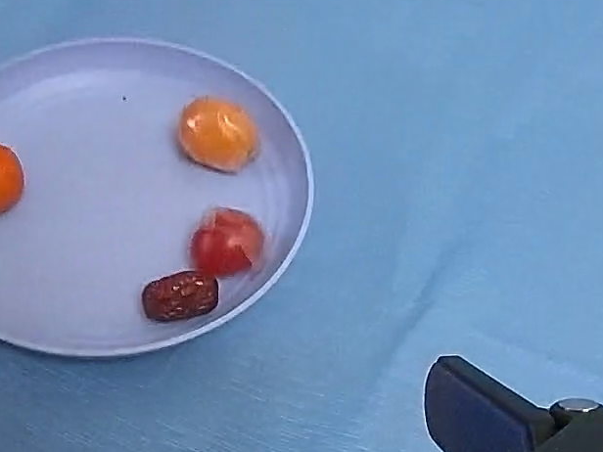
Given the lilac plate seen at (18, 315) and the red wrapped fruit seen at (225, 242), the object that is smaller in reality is the red wrapped fruit.
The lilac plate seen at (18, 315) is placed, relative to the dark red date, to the left in this shot.
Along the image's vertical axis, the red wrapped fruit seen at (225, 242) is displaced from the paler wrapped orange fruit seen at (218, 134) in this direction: down.
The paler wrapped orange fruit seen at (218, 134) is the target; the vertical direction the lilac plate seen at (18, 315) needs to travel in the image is up.
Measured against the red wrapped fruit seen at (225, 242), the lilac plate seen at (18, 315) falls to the left in the image.
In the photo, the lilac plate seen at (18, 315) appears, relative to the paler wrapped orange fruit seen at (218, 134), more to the left.
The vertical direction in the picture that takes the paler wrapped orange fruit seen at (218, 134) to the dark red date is down.
